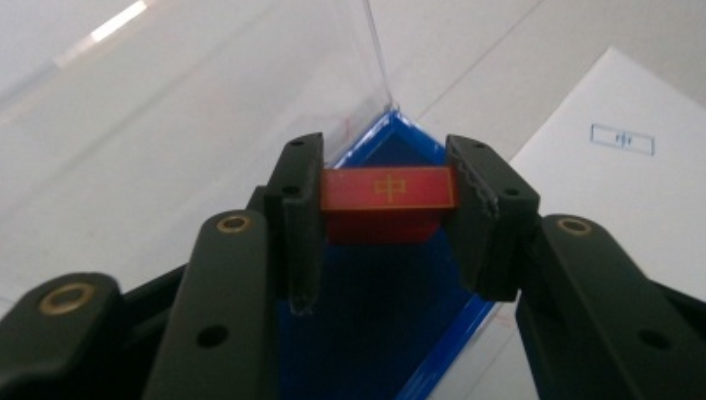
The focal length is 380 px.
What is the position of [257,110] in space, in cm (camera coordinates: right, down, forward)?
(-4.6, -4.3, 18.5)

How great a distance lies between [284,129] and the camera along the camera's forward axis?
7.16 inches

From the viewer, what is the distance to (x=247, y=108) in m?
0.186

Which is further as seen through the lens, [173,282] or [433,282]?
[433,282]

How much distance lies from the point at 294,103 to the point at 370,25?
6.2cm

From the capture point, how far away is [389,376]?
132 millimetres

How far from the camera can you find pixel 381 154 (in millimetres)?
161

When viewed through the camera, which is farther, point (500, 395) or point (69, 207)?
point (69, 207)

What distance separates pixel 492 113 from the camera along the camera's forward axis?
186 millimetres

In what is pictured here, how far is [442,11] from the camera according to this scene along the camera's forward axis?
0.208 m

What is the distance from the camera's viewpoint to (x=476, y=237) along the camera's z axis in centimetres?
8.9

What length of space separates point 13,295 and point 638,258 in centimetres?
26.0

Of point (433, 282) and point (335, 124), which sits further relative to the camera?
point (335, 124)

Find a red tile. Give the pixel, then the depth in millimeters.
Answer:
(388, 187), 102 millimeters

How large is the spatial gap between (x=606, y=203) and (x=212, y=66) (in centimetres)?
19.9

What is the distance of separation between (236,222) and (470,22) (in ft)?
0.603

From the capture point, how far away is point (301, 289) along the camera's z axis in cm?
8.6

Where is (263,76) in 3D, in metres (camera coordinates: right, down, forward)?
(-0.045, -0.062, 0.192)
